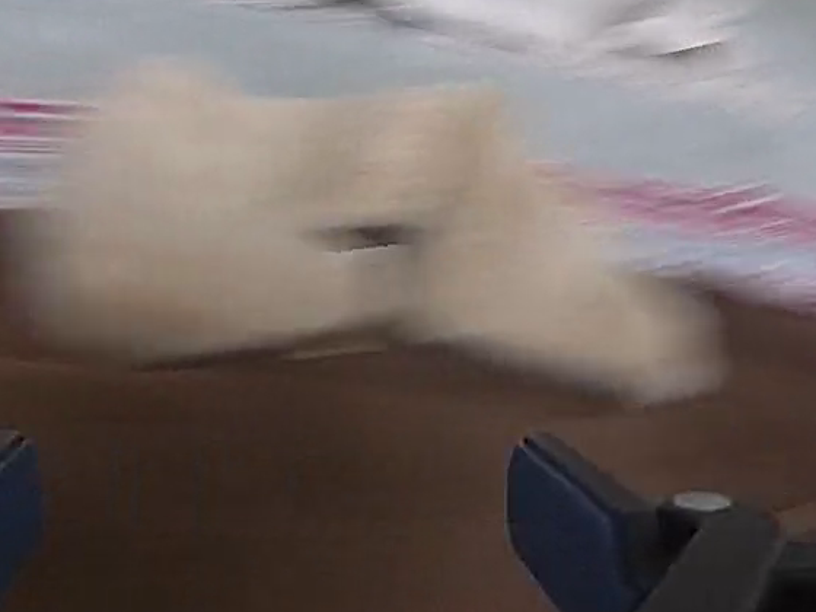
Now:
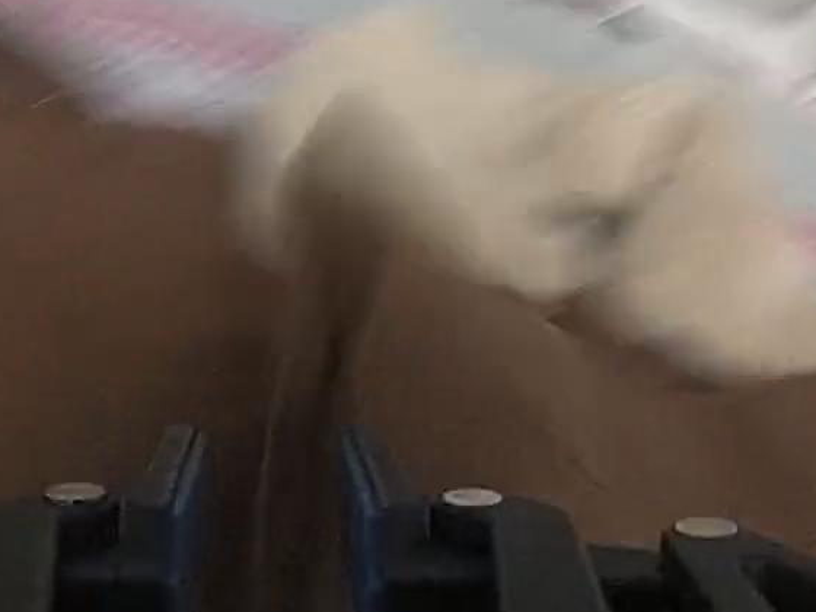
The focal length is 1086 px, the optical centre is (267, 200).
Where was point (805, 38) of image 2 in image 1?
[583, 1]
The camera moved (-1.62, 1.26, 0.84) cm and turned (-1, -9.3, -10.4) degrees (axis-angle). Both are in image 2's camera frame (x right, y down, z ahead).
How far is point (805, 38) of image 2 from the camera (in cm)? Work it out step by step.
Match in image 1: (583, 1)
Lens distortion: too large to triangulate
Depth by eye: about 78.4 cm
